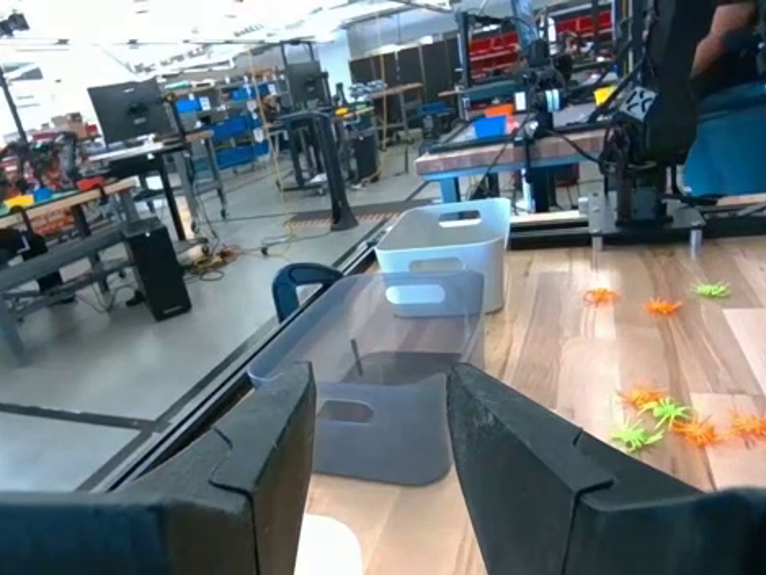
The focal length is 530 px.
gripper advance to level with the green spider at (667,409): 22.3 cm
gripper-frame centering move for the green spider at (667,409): right: 21.9 cm, down: 14.2 cm
